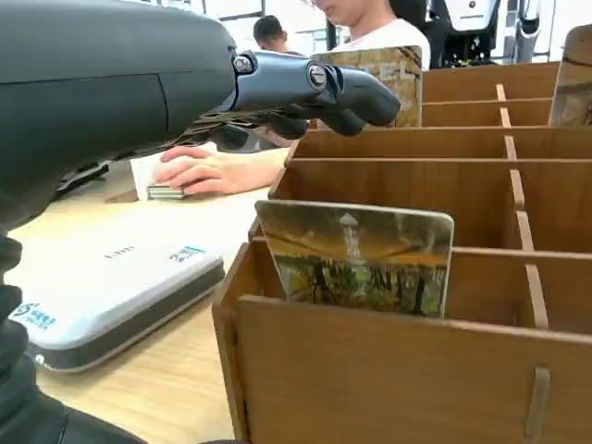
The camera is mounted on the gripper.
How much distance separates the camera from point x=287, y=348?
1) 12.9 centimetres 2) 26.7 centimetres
1
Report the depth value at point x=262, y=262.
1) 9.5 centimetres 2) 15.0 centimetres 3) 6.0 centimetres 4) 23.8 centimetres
2
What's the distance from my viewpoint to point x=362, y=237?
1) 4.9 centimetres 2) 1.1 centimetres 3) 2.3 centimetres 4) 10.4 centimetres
4
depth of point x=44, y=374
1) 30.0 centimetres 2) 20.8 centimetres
2
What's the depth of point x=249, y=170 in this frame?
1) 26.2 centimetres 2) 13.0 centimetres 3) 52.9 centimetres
3
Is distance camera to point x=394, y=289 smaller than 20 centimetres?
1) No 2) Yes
2
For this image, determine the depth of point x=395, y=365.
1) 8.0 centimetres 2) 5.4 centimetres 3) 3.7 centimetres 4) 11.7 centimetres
4
